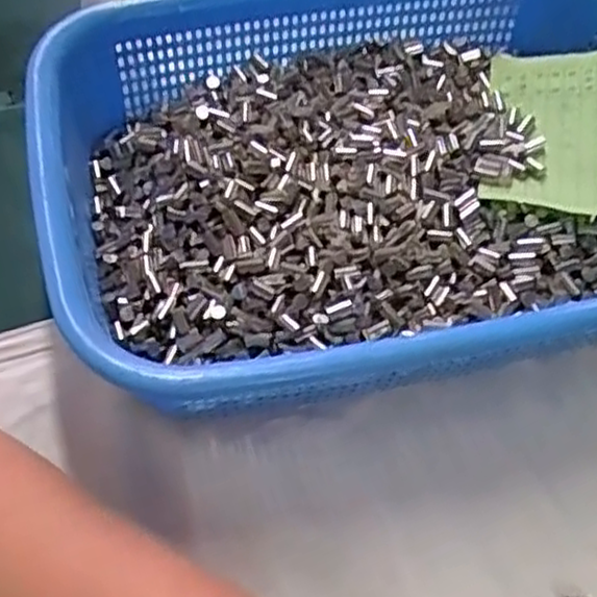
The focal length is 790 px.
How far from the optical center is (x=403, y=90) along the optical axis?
0.39 meters

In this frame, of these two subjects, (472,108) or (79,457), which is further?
(472,108)

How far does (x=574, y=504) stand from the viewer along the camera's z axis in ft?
1.06

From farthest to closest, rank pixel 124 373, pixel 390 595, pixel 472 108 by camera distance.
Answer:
pixel 472 108, pixel 390 595, pixel 124 373

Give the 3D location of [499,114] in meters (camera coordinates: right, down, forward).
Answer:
(0.096, -0.088, 0.383)

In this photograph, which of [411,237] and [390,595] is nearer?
[390,595]

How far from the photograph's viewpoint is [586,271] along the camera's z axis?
13.52 inches

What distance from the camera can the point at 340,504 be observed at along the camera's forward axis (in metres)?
0.31

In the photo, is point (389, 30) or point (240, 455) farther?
point (389, 30)

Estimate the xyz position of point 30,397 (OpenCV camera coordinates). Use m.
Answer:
(-0.113, 0.042, 0.326)

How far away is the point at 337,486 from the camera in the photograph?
31.6 centimetres

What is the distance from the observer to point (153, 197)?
0.35 metres

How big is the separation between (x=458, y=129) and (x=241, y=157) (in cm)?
10.7

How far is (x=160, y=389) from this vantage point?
0.853 ft

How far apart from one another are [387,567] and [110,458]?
0.12 meters

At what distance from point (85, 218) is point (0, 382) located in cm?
8.1

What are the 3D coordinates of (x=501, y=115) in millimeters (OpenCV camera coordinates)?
(97, -87, 382)

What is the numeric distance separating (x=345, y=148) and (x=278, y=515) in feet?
0.53

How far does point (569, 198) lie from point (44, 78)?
235 millimetres

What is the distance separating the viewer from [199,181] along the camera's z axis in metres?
0.34

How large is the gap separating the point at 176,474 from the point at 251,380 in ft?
0.25

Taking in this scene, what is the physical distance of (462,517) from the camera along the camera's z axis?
315 mm

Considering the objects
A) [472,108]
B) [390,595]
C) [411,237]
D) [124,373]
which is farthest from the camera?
[472,108]
